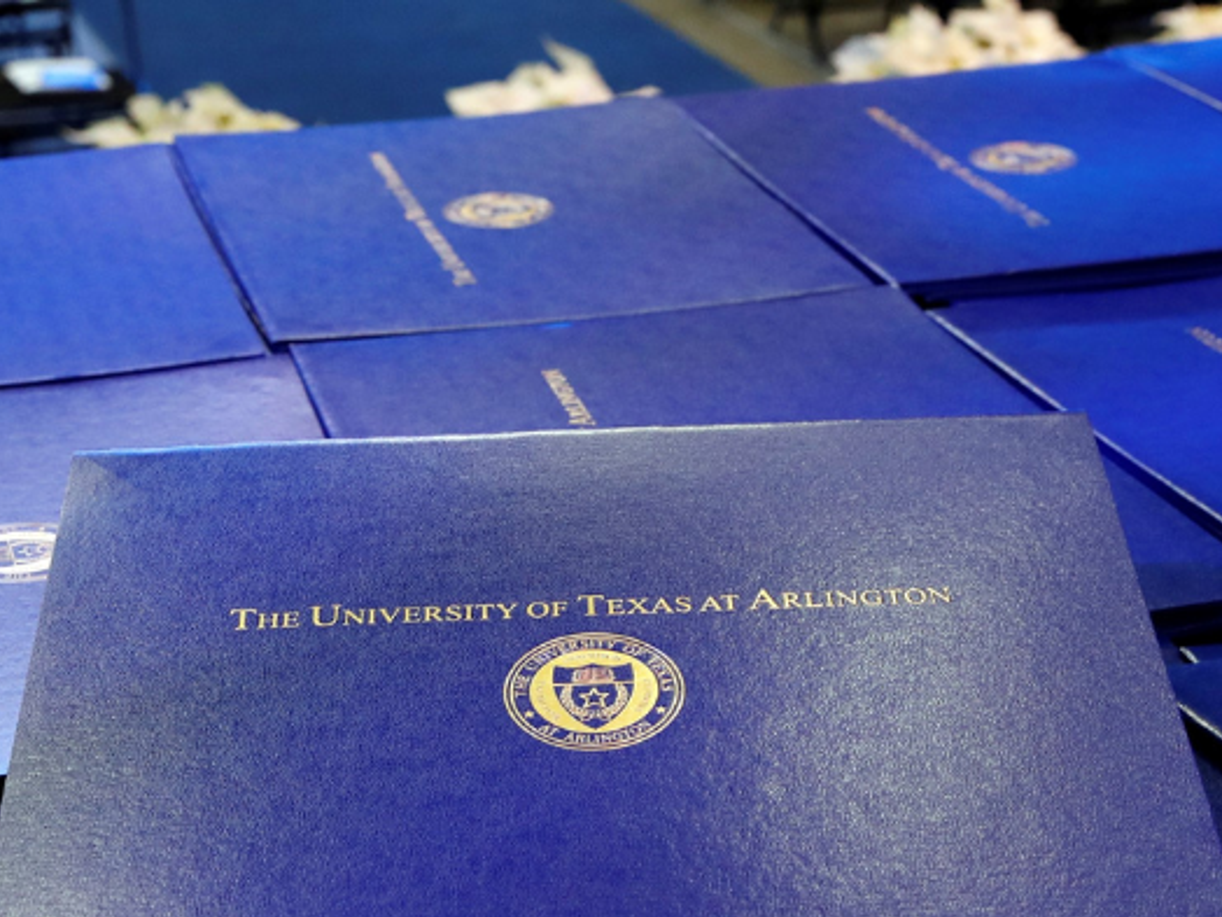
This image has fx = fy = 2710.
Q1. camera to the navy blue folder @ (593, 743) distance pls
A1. 69.2 centimeters

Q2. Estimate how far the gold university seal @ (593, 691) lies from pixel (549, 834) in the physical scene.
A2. 4.8 centimeters

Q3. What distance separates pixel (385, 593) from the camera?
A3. 72.8 centimeters

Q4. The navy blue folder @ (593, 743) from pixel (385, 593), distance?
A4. 7.6 centimeters

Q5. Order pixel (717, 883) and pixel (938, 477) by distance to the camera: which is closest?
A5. pixel (717, 883)

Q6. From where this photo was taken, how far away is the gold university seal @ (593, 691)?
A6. 70.4 centimeters

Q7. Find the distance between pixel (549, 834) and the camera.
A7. 67.2 centimeters

